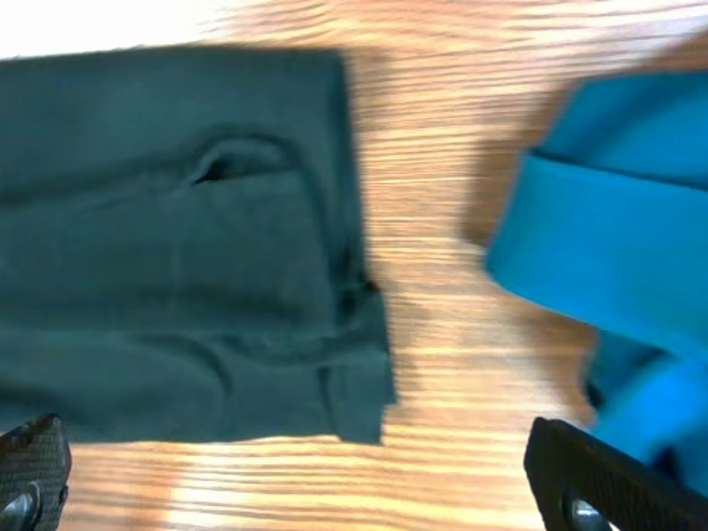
- Does the blue garment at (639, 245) lie left or right of the jaws? Tell me briefly.
- Going by the photo, right.
- Would the gripper still be short of the blue garment after advancing 12 centimetres in the direction it points? True or false?
- false
